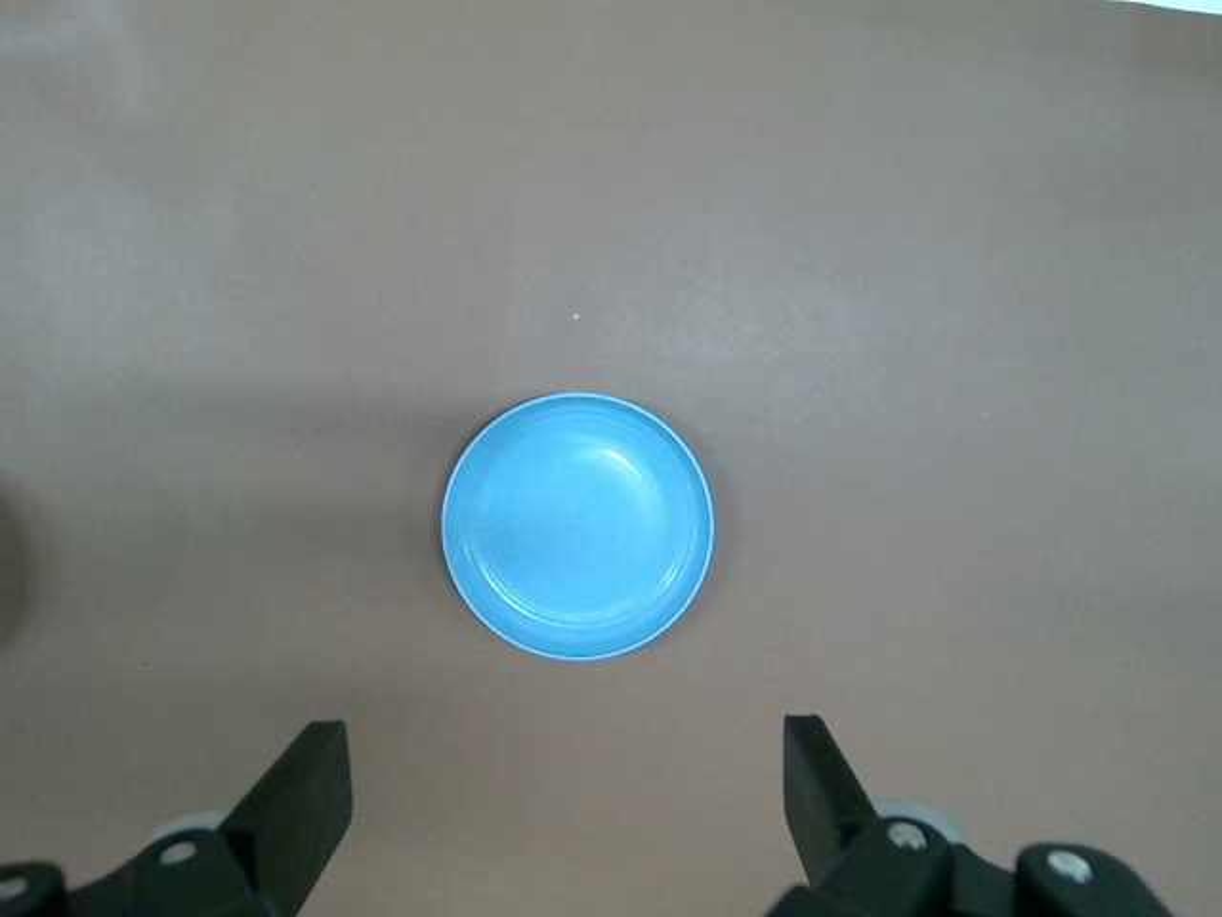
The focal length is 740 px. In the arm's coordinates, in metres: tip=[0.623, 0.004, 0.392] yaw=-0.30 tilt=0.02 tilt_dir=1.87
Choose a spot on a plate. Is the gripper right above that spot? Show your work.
Plate: at (579, 505)
Spot straight below the gripper: (602, 489)
Offset right in the image ≈ -0.016 m
Offset up in the image ≈ -0.011 m
Image right, in the arm's axes = (cos(yaw), sin(yaw)) = (cos(-0.30), sin(-0.30)) = (0.955, -0.296)
Image up, in the arm's axes = (-sin(yaw), cos(yaw)) = (0.296, 0.955)
Move = offset right × image right + offset up × image up = -0.016 × (0.955, -0.296) + (-0.011) × (0.296, 0.955) = (-0.019, -0.006) m
Target = tip + move = (0.623, 0.004) + (-0.019, -0.006) = (0.604, -0.002) m
Distance to move = √((-0.019)² + (-0.006)²) = 0.01992 m
Lined up (within 0.02 m)? 0.01992 < 0.02, so yes
